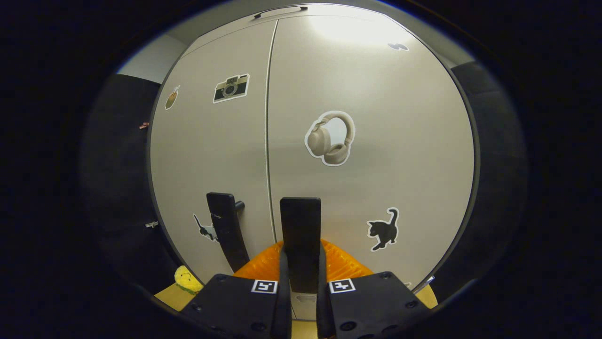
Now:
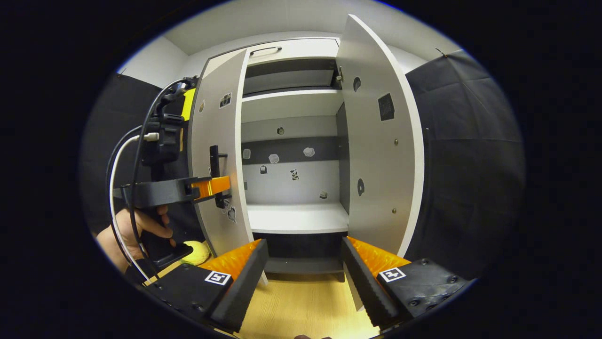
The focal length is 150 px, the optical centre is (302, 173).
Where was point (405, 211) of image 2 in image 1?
moved
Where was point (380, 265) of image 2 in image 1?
on the gripper
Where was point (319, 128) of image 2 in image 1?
hidden
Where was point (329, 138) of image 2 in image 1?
hidden
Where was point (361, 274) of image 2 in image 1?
on the gripper
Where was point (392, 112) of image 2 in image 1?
moved
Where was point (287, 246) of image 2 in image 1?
hidden
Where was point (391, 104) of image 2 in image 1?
moved
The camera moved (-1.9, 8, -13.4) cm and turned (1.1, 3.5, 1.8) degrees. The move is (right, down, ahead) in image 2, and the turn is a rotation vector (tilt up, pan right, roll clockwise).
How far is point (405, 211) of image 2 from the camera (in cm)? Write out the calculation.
In image 1: it moved, so can't triangulate
Depth by eye ≈ 13.7 cm
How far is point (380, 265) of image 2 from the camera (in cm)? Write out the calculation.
In image 1: it moves with the camera, so can't triangulate
Depth by eye ≈ 7.9 cm
